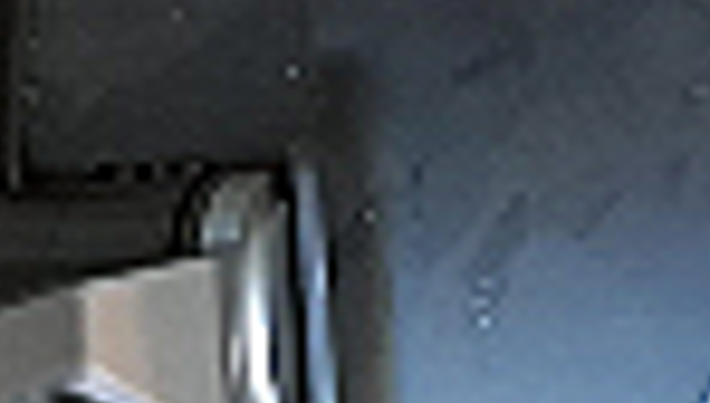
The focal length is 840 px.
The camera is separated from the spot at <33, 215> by 35.9 cm.
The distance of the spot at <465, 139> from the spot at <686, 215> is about 9.9 cm.
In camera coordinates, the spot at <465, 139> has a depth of 40.1 cm.
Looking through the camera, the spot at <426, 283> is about 40.1 cm away.
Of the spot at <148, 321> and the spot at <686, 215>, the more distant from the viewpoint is the spot at <686, 215>.
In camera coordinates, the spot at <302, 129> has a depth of 44.0 cm.
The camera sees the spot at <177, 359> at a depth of 28.8 cm.
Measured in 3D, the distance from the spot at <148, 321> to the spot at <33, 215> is 11.7 cm.
